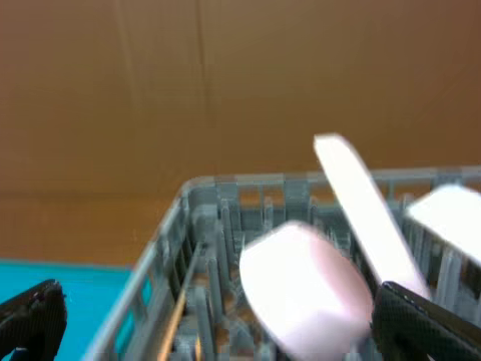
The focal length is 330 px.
Prompt: Is the bowl at pixel (303, 286) on the gripper's right or left side?
A: right
B: left
Response: A

Prompt: Along the direction of approach, how far does the bowl at pixel (303, 286) lie ahead of the tips?
A: 21 cm
B: 10 cm
Response: B

